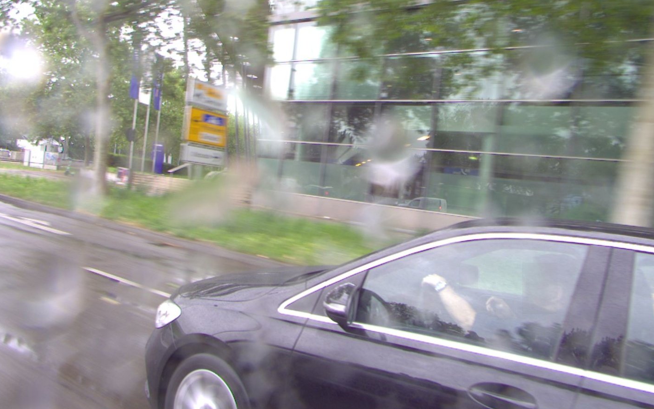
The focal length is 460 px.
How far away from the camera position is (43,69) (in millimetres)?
40890

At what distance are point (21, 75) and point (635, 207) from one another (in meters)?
47.9

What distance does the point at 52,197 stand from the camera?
14854 mm

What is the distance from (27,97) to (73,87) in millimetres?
9174

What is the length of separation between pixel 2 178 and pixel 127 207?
9.09m

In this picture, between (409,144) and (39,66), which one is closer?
(409,144)

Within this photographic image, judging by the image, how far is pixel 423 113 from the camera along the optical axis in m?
27.5

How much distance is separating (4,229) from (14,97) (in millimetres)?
39874

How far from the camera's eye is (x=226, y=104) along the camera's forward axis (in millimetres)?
13585

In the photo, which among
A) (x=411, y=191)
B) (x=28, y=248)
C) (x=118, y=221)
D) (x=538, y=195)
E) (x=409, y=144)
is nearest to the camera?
(x=28, y=248)

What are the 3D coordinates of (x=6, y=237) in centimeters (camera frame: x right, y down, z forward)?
(-587, 58, 856)

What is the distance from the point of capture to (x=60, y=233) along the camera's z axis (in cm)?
987

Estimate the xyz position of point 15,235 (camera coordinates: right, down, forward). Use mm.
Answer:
(-6002, 562, 9004)

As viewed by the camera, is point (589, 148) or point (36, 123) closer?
point (589, 148)

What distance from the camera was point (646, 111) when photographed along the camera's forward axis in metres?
7.15

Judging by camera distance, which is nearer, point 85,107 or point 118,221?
point 118,221

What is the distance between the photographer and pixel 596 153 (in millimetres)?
15576

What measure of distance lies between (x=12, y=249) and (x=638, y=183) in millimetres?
10129

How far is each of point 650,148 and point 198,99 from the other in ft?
34.8

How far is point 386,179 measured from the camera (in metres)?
38.7

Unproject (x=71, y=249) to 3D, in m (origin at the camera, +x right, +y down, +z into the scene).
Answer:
(-4.54, 0.77, 8.29)

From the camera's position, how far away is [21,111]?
42.0 m

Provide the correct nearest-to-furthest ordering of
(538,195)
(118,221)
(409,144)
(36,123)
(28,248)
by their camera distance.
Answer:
(28,248), (118,221), (538,195), (409,144), (36,123)
